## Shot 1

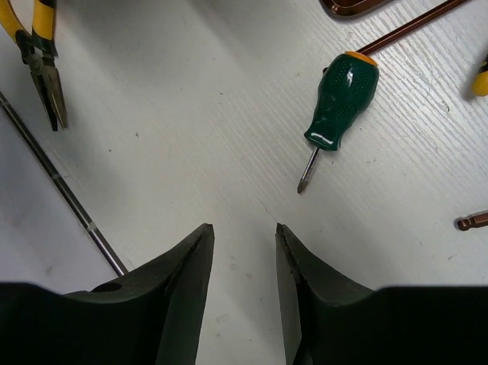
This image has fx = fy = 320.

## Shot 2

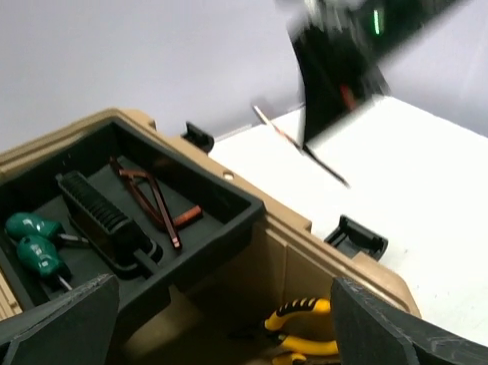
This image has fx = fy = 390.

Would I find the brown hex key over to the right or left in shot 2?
left
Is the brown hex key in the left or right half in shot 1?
right
